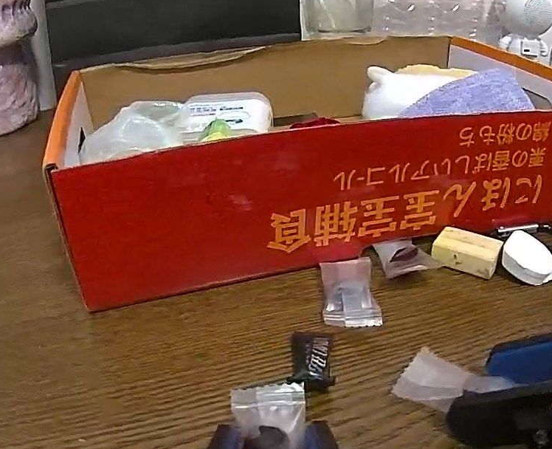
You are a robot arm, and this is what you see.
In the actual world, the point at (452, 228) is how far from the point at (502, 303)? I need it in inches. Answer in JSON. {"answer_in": 2.0}
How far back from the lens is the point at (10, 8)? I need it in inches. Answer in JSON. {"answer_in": 18.8}
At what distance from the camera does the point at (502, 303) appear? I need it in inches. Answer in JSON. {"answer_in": 8.9}
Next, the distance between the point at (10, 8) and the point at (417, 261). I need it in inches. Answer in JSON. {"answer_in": 18.5}
